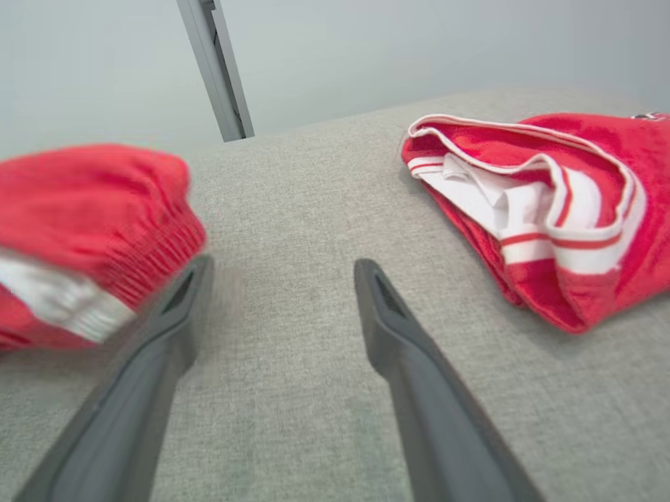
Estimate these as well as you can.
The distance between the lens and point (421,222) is 9 in.
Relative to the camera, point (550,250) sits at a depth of 6 in.
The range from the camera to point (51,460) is 2 in.
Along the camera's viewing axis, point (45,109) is 23 in out.
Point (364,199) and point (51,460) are 9 in apart.
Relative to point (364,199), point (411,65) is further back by 15 in.
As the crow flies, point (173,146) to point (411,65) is 18 in.
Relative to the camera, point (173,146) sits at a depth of 26 in.
